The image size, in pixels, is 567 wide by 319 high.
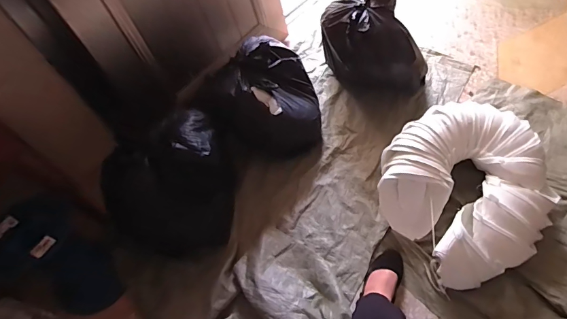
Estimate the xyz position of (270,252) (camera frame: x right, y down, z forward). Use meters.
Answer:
(-0.032, 0.260, 1.077)

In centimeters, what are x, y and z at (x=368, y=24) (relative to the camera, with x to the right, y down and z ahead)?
(27.8, -43.6, 120.6)

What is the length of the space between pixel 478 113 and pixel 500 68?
1.631 ft

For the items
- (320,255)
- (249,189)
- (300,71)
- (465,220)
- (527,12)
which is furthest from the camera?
(527,12)

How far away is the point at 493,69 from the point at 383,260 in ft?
3.050

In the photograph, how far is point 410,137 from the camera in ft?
3.520

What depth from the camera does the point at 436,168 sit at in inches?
39.79

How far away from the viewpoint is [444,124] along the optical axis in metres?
1.061

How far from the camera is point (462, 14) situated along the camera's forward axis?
1.657 metres

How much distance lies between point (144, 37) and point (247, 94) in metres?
0.384

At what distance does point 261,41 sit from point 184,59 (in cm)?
31.2

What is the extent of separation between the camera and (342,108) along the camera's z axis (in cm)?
141.0

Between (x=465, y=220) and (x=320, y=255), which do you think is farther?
(x=320, y=255)

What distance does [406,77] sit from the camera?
1236 mm

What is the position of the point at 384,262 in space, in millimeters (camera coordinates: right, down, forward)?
(283, 287, 1020)

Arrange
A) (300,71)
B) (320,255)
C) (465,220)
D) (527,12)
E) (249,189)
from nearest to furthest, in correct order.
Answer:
(465,220)
(320,255)
(249,189)
(300,71)
(527,12)

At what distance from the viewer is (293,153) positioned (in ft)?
4.129

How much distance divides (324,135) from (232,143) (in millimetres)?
330

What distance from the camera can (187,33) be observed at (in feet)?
4.572

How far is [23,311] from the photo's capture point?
1008 mm

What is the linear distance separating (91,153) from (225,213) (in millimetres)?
405

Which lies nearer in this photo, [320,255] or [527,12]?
[320,255]

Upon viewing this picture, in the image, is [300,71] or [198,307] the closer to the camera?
[198,307]
